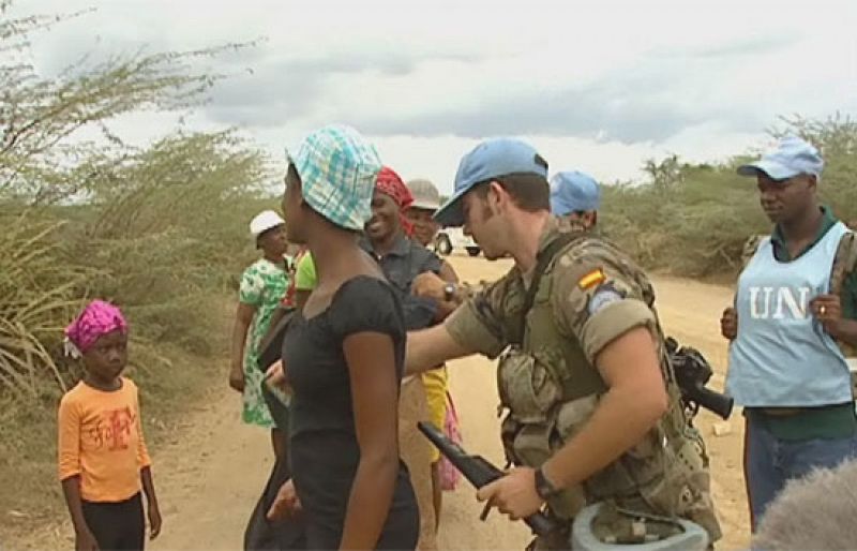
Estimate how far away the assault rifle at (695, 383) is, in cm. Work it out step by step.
Opposite edges: (670, 336), (724, 420)
Actual size: about 26.6 cm
Size in the image = sqrt((724 - 670)^2 + (420 - 336)^2) = 100 px
Focal length: about 1310 px
Distance = focal length * actual size / size in the image = 1310 * 26.6 / 100 = 348.5 cm
